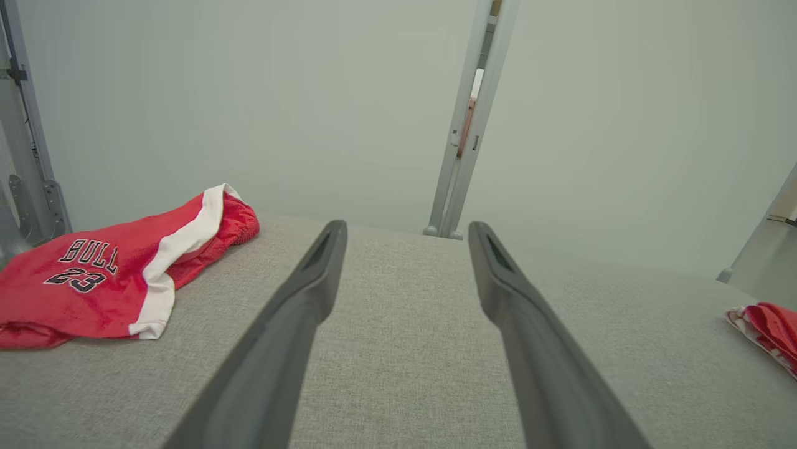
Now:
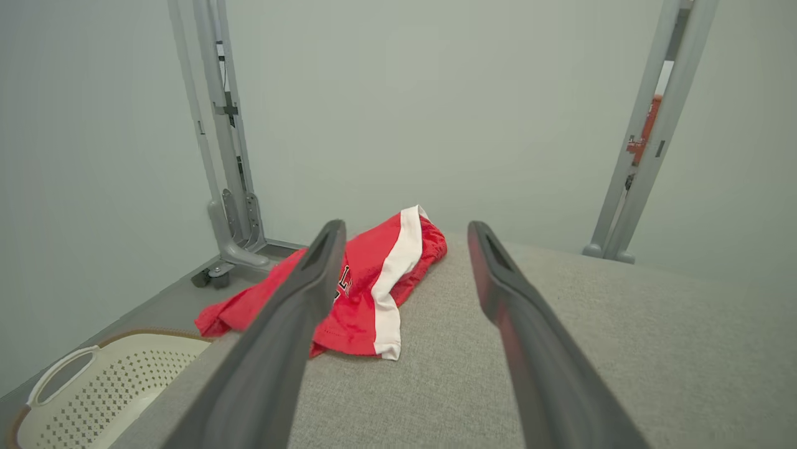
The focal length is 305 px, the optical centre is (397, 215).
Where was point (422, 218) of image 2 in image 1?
[230, 197]
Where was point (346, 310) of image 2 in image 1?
[111, 295]
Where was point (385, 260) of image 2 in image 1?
[162, 239]
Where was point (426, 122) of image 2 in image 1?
[268, 105]
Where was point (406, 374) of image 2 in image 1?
[165, 351]
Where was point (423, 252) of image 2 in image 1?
[221, 231]
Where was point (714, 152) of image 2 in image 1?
[513, 148]
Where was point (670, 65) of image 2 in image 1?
[481, 73]
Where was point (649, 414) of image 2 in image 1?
[398, 355]
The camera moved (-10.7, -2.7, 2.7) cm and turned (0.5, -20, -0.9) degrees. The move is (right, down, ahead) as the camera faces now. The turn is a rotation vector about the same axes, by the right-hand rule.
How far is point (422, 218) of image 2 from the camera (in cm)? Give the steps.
In image 1: (230, 197)
Lens distortion: small
Without the rotation = (230, 197) rotated by (-0.5, 20, 0.9) degrees = (351, 200)
Parallax in x = 351 − 422 = -71 px
Pixels from centre = 351 − 397 = -46 px
Depth = (focal length × move right − pixels from centre × move ahead) ÷ parallax = (305 × (-10.7) − (-46) × 2.7) ÷ (-71) = (-3263.5 − (-124.2)) ÷ (-71) = -3139.3 ÷ (-71) = 44.2 cm
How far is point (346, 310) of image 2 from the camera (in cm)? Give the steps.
In image 1: (111, 295)
Lens distortion: too large to triangulate
Estimated depth ≈ 32.3 cm
